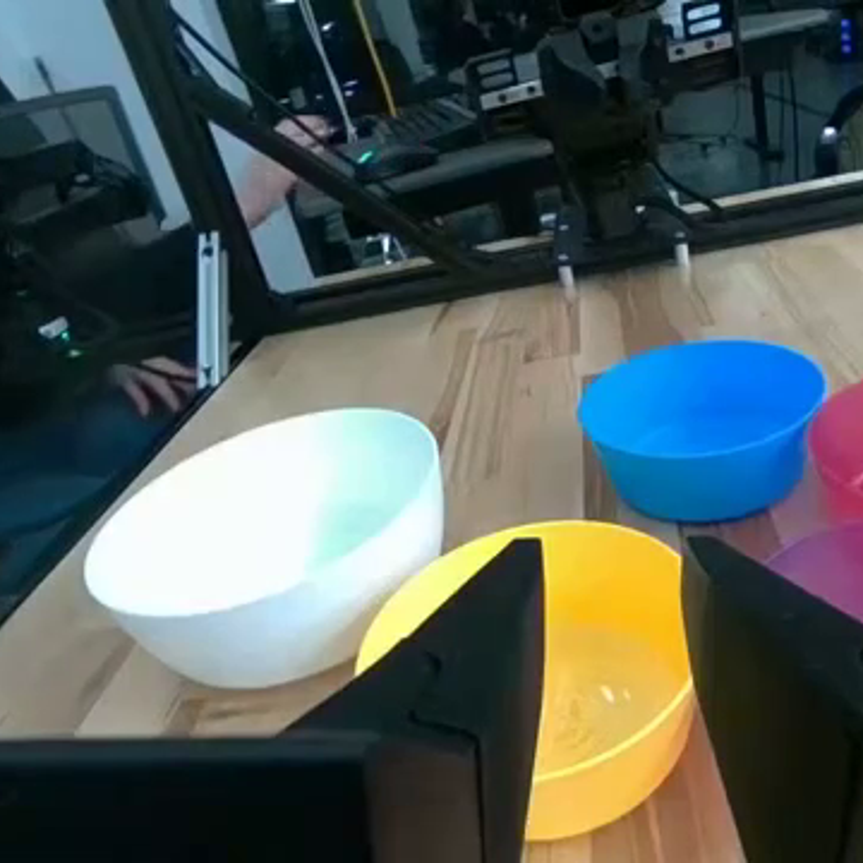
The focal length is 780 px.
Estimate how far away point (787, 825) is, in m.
0.072
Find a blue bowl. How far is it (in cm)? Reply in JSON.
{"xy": [696, 411], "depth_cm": 43.8}
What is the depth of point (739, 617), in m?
0.082
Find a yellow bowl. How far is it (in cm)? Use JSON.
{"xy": [617, 698], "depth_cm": 27.8}
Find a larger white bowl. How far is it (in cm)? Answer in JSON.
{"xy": [255, 554], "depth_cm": 39.6}
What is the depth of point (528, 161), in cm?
106.9
